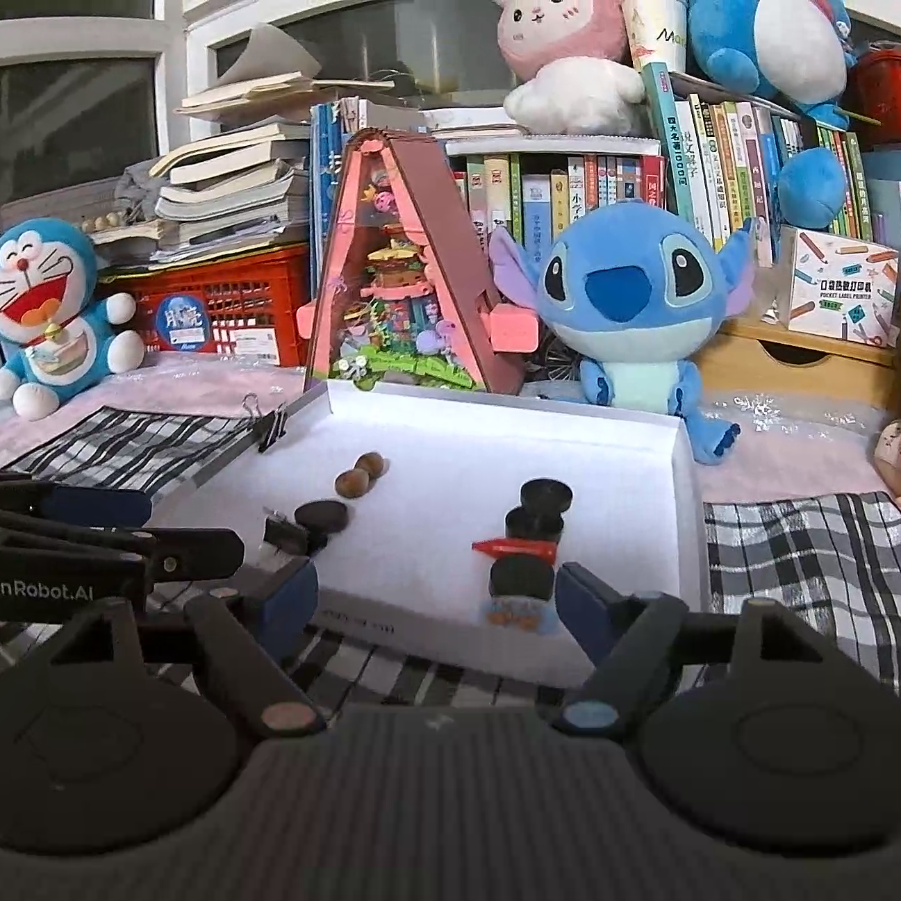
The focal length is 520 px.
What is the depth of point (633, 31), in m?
0.380
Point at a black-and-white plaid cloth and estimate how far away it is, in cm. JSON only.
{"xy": [858, 581], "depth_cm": 21.9}
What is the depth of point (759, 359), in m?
0.405
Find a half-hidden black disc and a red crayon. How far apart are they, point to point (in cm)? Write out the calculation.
Half-hidden black disc: at (326, 515), depth ≈ 30.7 cm
Red crayon: at (491, 547), depth ≈ 27.8 cm
Difference across the image ≈ 9.8 cm
Depth difference = 30.7 - 27.8 = 2.9 cm
Straight-line distance = sqrt(difference across the image^2 + depth difference^2) = sqrt(9.8^2 + 2.9^2) = 10.2 cm
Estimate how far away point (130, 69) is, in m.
0.574
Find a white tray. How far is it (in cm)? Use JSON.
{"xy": [403, 581], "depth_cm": 26.8}
